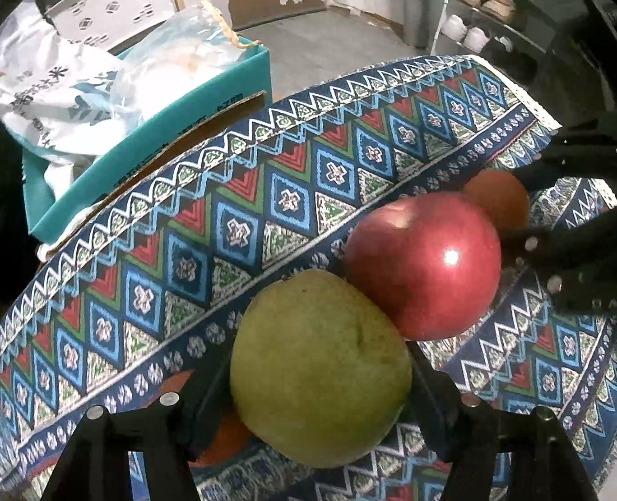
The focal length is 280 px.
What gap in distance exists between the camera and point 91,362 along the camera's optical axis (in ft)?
0.41

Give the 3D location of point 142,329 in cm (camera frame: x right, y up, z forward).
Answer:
(-9.8, -4.4, 13.6)

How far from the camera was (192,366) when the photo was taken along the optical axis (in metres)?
0.13

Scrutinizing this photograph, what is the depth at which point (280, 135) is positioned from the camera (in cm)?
17.1

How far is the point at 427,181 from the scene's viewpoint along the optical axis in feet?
0.59

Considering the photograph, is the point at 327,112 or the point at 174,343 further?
the point at 327,112

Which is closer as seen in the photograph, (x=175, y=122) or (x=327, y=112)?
(x=327, y=112)

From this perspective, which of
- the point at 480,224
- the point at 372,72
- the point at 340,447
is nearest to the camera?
the point at 340,447

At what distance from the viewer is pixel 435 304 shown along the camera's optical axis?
0.09m

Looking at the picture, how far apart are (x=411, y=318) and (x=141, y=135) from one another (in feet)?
0.96

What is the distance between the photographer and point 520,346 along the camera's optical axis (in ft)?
0.44

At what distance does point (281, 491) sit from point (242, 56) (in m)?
0.40

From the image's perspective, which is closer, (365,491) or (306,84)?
(365,491)

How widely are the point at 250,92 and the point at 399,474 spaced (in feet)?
1.29

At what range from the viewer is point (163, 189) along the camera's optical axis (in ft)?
0.50

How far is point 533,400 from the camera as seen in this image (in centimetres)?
11.5

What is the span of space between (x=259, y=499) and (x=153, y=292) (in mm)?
133

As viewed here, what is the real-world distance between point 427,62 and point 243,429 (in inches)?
12.75

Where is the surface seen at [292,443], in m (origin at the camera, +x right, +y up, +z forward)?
(-0.006, -0.060, 0.071)

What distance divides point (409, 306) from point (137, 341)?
146 millimetres

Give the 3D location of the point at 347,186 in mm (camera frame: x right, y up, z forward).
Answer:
(25, 41, 174)

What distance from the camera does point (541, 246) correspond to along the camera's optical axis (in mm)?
90

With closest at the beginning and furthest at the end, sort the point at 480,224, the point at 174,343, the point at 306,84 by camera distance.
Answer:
the point at 480,224, the point at 174,343, the point at 306,84
